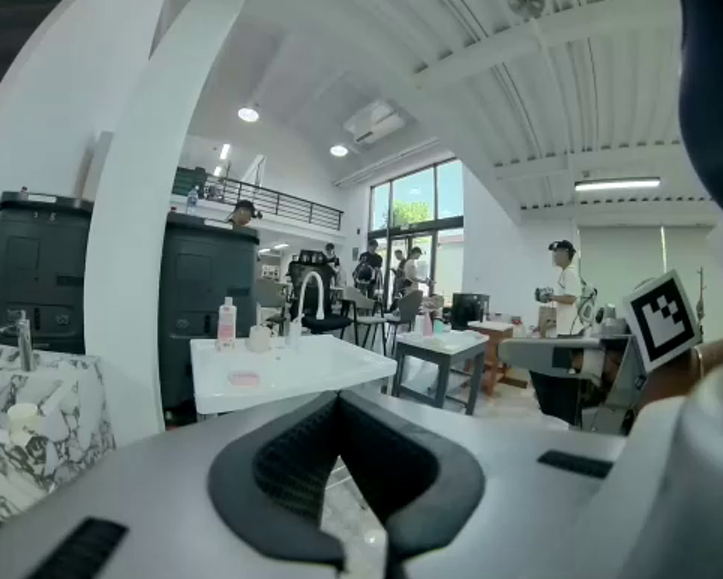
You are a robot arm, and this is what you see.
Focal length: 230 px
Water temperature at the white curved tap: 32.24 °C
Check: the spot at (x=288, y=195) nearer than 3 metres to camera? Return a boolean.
false
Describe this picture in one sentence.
A gripper with dark curved fingers is in front of a white sink with a tall curved tap, in a bright, high-ceilinged room where several people are standing among tables and chairs.
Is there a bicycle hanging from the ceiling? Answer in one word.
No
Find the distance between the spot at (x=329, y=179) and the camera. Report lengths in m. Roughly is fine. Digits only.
6.8
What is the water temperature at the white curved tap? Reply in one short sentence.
The water temperature at the tap is 32.24 °C.
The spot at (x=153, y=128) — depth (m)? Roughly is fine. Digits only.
0.5
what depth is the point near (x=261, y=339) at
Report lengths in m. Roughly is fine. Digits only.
0.8
